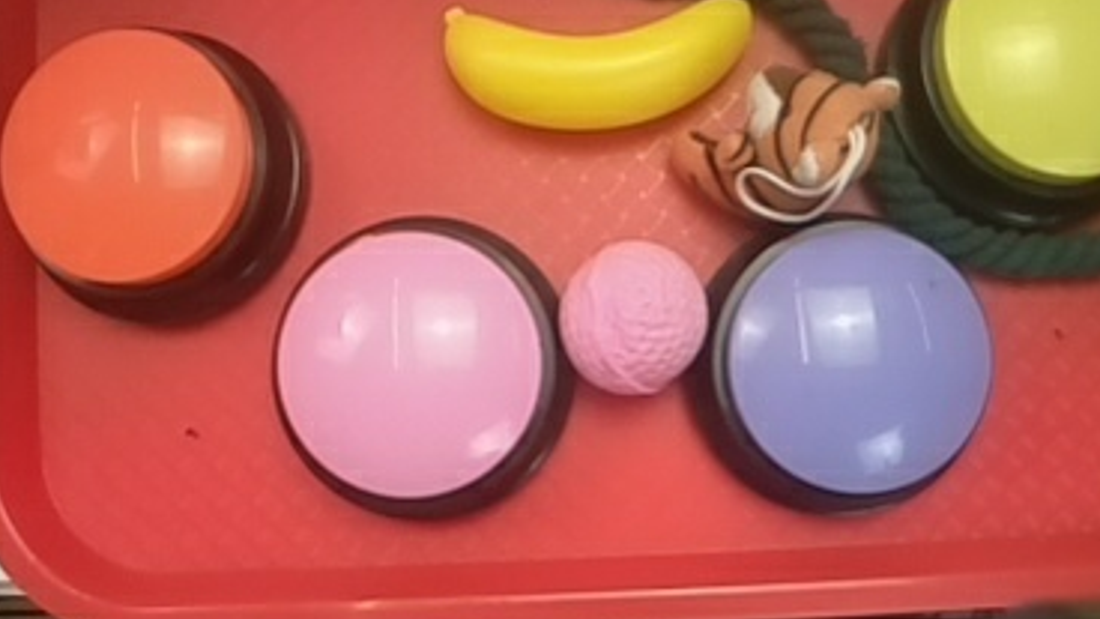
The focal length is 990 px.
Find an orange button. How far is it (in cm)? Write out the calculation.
Pixel: (127, 156)
Opposite edges: (1, 158), (255, 158)
Size in pixels = 255 − 1 = 254 px
Real size ≈ 7.0 cm
Distance from the camera = focal length × real size ÷ size in pixels = 990 × 7.0 ÷ 254 = 27.3 cm
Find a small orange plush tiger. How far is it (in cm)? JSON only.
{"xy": [799, 156], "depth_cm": 23.9}
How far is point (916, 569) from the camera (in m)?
0.281
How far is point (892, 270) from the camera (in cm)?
25.8
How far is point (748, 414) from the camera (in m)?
0.260
